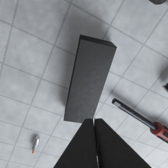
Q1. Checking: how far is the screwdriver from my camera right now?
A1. I'd say 7.8 inches.

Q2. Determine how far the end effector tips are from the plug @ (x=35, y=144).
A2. Around 5.7 inches, I'd say.

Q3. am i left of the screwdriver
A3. Yep.

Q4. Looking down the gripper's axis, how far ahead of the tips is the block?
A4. 1.9 inches from the fingertips.

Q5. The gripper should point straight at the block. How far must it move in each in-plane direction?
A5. Go 0.1 inches to the left and 0.7 inches up.

